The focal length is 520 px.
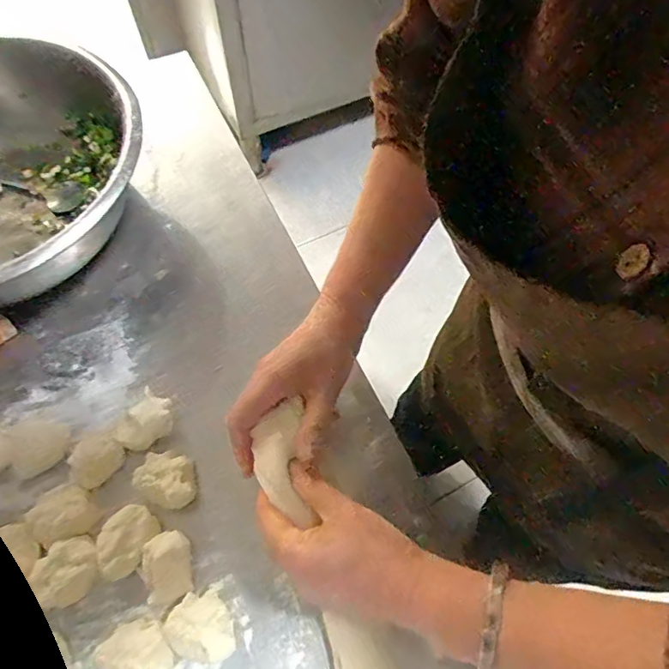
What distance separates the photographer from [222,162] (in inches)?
24.21

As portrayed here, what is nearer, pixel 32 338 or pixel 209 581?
pixel 209 581

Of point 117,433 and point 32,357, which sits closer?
point 117,433

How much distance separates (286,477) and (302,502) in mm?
19

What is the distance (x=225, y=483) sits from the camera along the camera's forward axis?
436mm

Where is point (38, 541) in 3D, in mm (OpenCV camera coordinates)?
(-225, 157, 392)

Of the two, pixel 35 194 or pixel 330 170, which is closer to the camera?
pixel 35 194

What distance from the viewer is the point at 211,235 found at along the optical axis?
0.566 meters

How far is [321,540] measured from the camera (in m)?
0.312

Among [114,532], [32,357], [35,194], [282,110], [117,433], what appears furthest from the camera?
[282,110]

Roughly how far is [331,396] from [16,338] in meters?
0.328

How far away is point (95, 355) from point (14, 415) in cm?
8.3

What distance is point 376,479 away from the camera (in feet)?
1.428

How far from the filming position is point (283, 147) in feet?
5.328

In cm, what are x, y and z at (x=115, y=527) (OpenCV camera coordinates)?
(-16.8, 14.8, 39.5)

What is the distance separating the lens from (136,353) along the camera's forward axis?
494 millimetres

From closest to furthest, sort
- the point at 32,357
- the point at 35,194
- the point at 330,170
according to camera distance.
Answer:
1. the point at 32,357
2. the point at 35,194
3. the point at 330,170

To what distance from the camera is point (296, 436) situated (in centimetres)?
34.8

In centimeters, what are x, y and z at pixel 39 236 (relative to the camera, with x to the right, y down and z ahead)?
(-31.1, -10.3, 54.4)

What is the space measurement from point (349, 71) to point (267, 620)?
152.2 cm

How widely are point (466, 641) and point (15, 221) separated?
0.579 metres

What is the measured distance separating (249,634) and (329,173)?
5.169ft

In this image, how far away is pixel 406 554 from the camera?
12.01 inches
